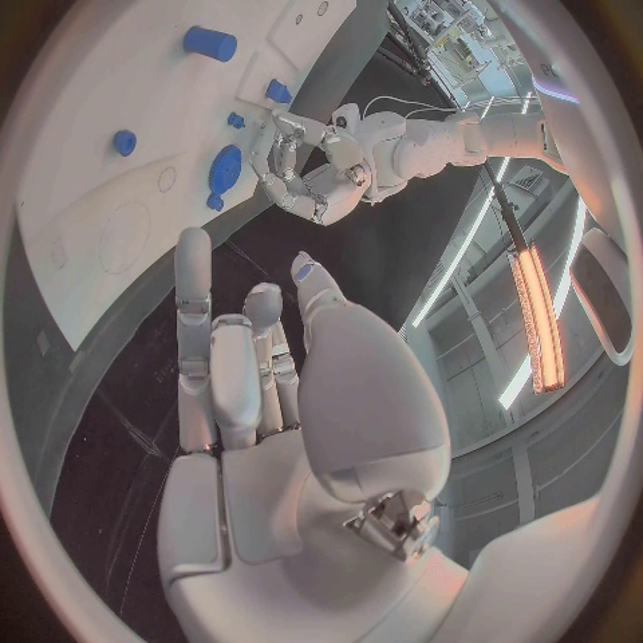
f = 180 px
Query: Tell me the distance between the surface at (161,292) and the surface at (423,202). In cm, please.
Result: about 138.1 cm
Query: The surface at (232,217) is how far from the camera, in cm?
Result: about 34.4 cm
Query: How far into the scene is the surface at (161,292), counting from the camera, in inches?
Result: about 8.7 in
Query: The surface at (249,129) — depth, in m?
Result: about 0.197 m
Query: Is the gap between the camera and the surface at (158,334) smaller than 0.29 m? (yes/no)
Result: no
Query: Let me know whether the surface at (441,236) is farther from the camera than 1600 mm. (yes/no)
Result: no
